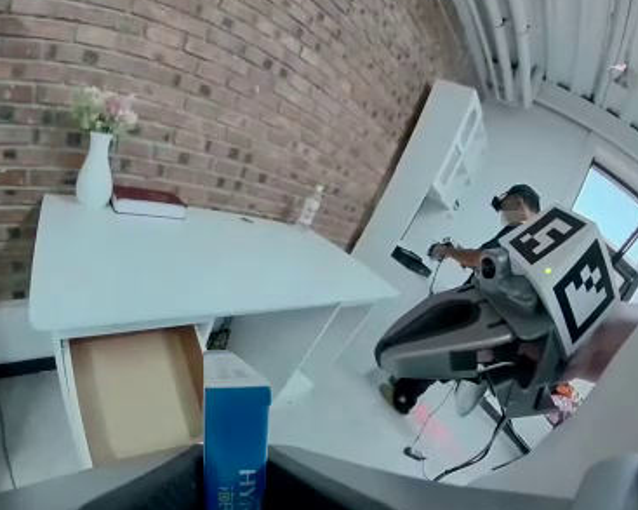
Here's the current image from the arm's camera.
Give a pixel on the small blue box, and its distance along the optical axis in millimetres. If it isn't there, say "unknown".
Answer:
<237, 469>, 72 millimeters
